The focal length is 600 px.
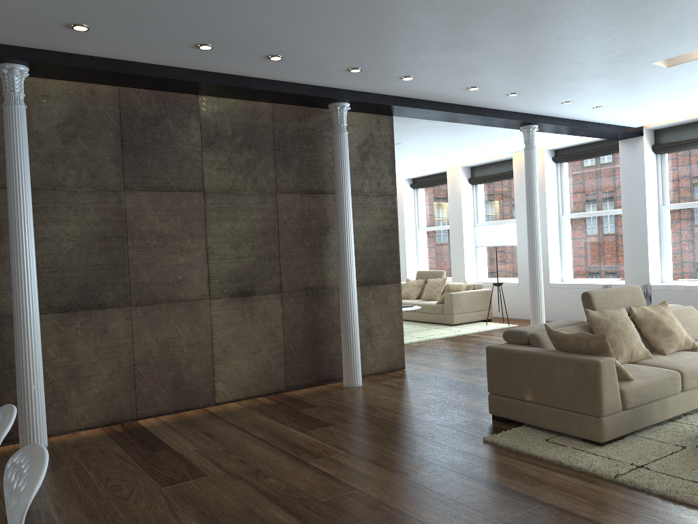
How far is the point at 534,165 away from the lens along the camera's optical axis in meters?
7.80

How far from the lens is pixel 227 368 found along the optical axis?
5739 millimetres

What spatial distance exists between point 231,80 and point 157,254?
1.68 metres

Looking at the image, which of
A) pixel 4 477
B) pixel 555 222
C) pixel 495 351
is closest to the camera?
pixel 4 477

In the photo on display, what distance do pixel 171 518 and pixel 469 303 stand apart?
8.10 m

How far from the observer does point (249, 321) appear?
231 inches

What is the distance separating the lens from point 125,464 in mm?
4136

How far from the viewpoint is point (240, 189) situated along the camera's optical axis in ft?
19.2

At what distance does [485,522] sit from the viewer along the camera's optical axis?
2.99 metres

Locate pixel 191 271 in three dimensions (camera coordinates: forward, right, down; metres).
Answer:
(5.56, -1.45, 0.08)

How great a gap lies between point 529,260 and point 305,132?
11.5ft

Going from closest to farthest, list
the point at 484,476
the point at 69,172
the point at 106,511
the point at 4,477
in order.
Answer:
1. the point at 4,477
2. the point at 106,511
3. the point at 484,476
4. the point at 69,172

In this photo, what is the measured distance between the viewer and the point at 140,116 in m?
5.32

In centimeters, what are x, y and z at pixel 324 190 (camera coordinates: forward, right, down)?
(637, -26, -76)

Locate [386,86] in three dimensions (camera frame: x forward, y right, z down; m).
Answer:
(6.01, 0.37, -1.74)

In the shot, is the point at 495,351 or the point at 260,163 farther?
the point at 260,163

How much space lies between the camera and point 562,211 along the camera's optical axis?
1064cm

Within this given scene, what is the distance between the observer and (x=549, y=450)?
3931 millimetres

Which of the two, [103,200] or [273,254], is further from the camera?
[273,254]

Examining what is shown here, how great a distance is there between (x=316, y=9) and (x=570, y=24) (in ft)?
6.37

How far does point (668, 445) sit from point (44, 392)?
182 inches

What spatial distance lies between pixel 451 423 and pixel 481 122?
13.5 ft

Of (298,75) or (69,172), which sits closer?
(69,172)
